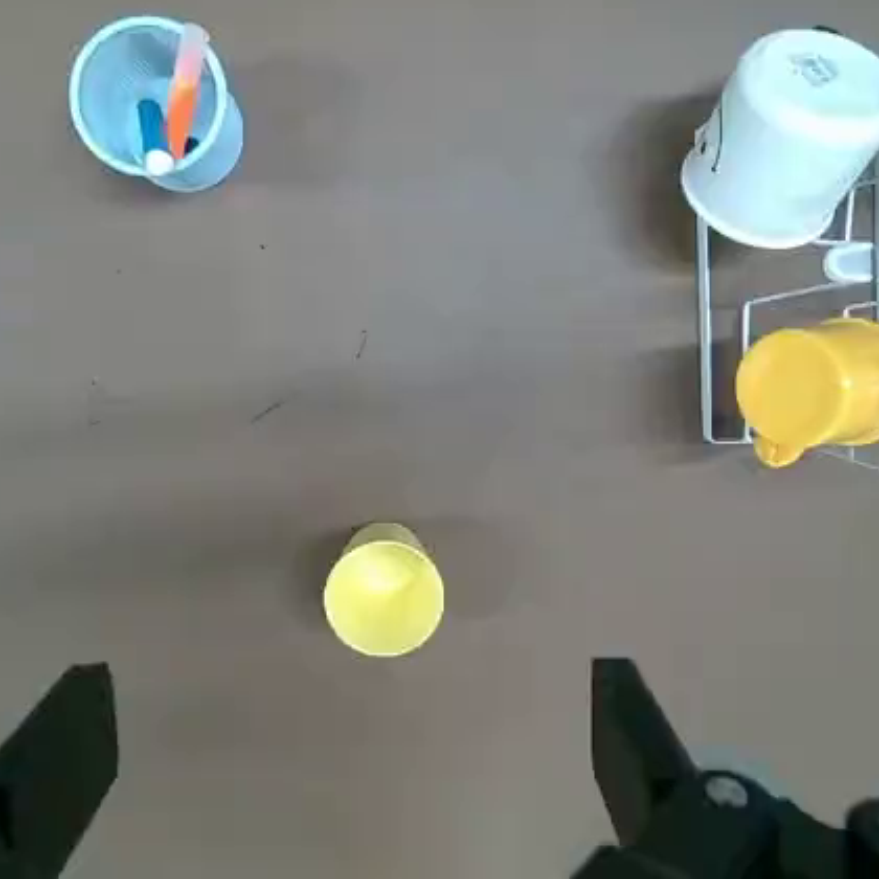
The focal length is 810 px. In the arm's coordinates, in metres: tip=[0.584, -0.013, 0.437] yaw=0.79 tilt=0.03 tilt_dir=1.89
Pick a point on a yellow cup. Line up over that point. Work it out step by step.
Yellow cup: at (381, 591)
Going straight down, the gripper lands at: (386, 404)
Offset right in the image ~ -0.005 m
Offset up in the image ~ -0.122 m
Image right, in the arm's axes = (cos(yaw), sin(yaw)) = (cos(0.79), sin(0.79)) = (0.704, 0.710)
Image up, in the arm's axes = (-sin(yaw), cos(yaw)) = (-0.710, 0.704)
Move = offset right * image right + offset up * image up = -0.005 * (0.704, 0.710) + (-0.122) * (-0.710, 0.704) = (0.083, -0.089) m
Goal = tip + move = (0.584, -0.013) + (0.083, -0.089) = (0.667, -0.102) m
Length of the move = sqrt(0.083**2 + (-0.089)**2) = 0.122 m
Lined up to begin with (within 0.02 m)? 0.122 >= 0.02, so no
